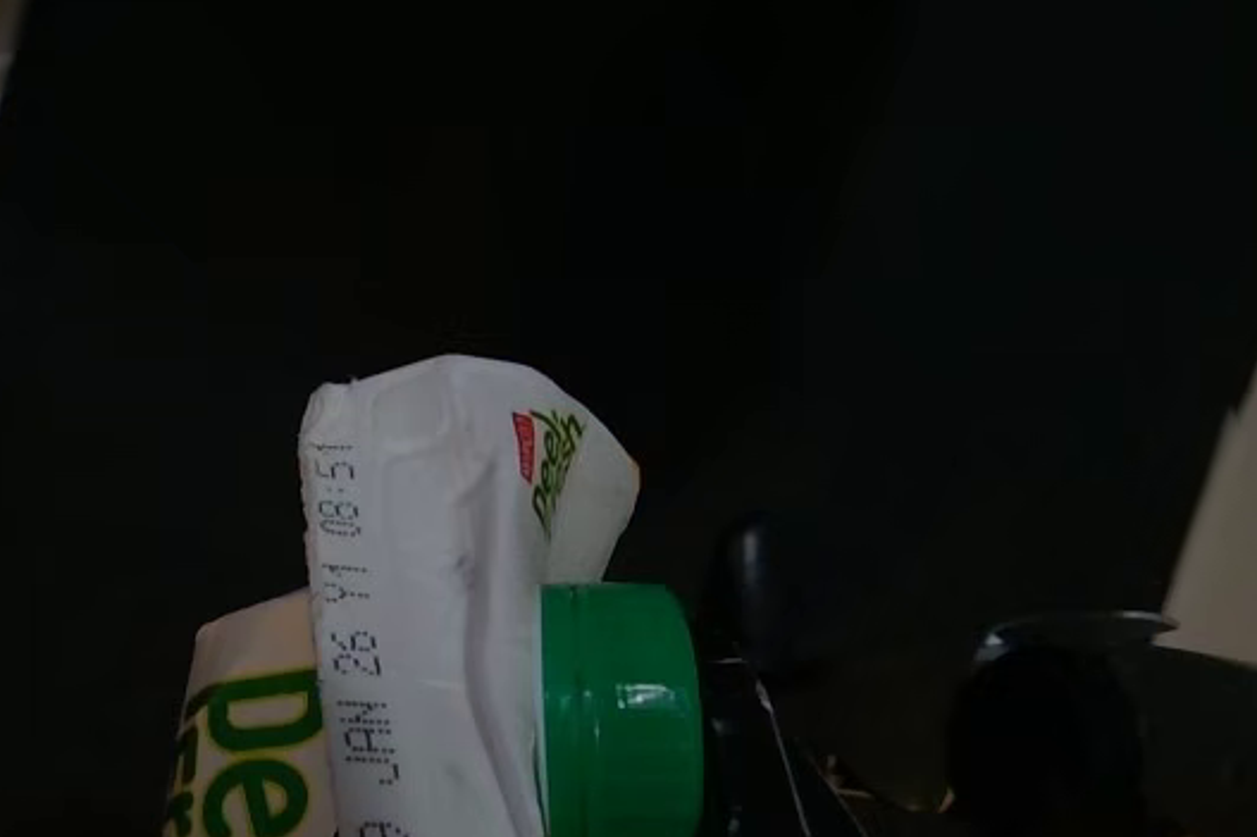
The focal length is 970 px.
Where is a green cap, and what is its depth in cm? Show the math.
Location: (621, 761)
Endpoints: (545, 744), (700, 744)
Apparent span = 700 - 545 = 155 px
Actual span ~ 1.2 cm
Distance from the camera = focal length * actual span / apparent span = 970 * 1.2 / 155 = 7.5 cm
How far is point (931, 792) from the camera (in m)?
0.42
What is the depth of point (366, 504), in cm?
7.7
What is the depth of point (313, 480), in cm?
7.8
